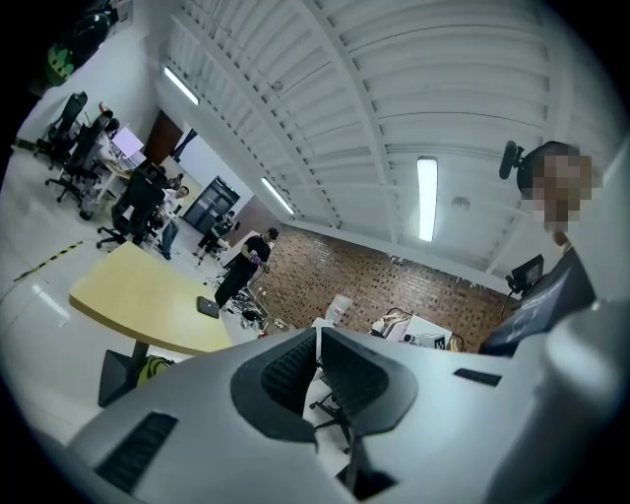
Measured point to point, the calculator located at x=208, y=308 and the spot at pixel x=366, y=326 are 2.23 meters apart.
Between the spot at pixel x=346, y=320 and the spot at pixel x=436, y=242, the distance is 2.11 meters.
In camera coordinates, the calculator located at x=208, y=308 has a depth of 0.65 meters.
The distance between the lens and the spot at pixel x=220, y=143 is 2.88 meters.
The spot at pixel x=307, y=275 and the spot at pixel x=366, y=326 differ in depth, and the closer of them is the spot at pixel x=366, y=326.
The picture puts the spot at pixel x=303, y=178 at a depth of 2.67 meters.
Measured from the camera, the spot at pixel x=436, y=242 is 2.25 meters away.
